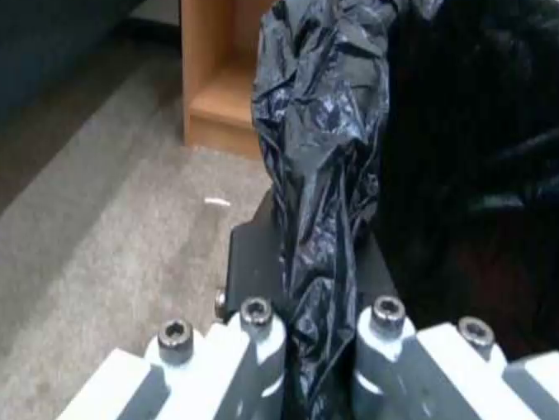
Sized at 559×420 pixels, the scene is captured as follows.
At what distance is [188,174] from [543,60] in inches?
26.02

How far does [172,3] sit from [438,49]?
3.548 feet

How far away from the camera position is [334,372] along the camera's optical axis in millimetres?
97

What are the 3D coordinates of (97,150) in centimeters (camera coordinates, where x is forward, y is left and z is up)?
(77.8, 36.2, 8.8)

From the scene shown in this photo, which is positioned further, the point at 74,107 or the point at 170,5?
the point at 170,5

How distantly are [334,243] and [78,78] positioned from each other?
3.343 feet

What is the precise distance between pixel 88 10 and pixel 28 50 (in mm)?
134

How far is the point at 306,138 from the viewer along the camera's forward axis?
0.351ft

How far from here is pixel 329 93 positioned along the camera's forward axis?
4.40 inches

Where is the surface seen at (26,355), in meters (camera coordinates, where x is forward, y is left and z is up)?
(0.488, 0.322, -0.139)

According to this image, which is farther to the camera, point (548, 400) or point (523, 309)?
point (523, 309)

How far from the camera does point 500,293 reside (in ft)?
0.687

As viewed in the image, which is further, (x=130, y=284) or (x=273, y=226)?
(x=130, y=284)

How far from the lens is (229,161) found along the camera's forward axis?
2.644ft

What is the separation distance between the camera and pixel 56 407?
45.3 cm

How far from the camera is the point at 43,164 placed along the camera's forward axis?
72.9 cm

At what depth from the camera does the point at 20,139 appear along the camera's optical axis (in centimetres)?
77.1
